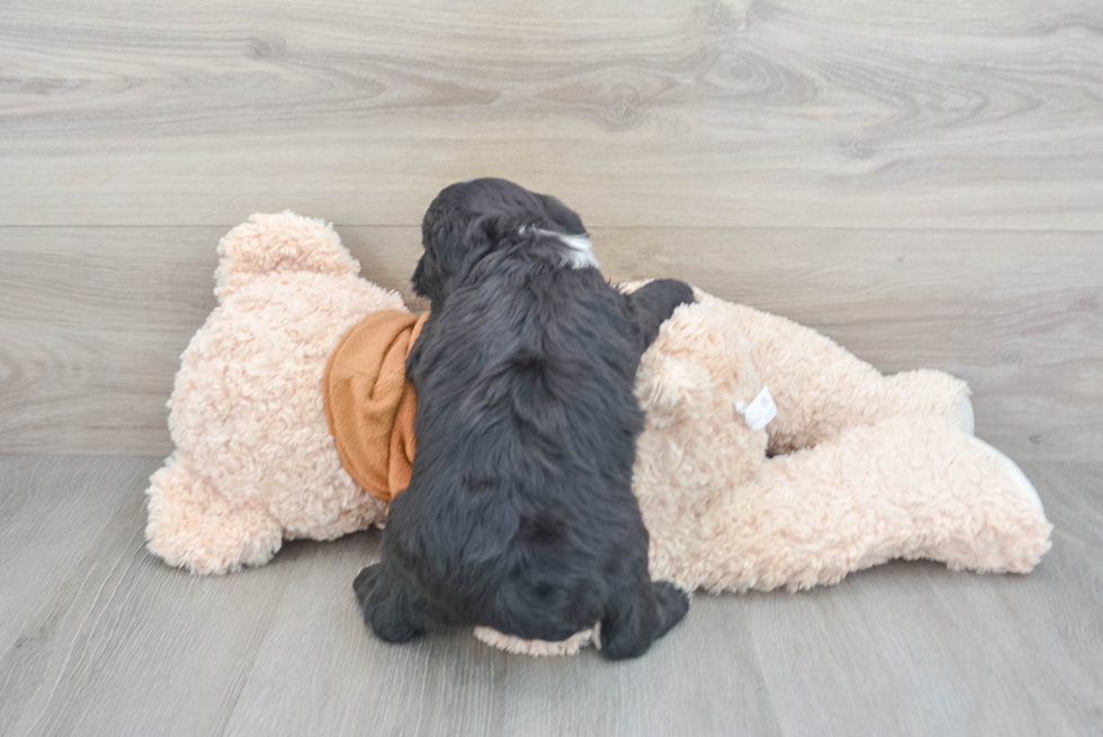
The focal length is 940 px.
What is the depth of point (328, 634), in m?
0.546
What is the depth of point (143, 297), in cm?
67.3
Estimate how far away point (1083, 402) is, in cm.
68.3
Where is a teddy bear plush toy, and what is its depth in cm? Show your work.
Position in the image: (700, 469)
Opposite edges: (173, 395), (1031, 490)
Span in pixels = √((1031 - 173)² + (490 - 395)²) = 863 px
Real span ≈ 53.0 cm
Depth = focal length · real span / span in pixels = 940 · 53.0 / 863 = 57.7 cm
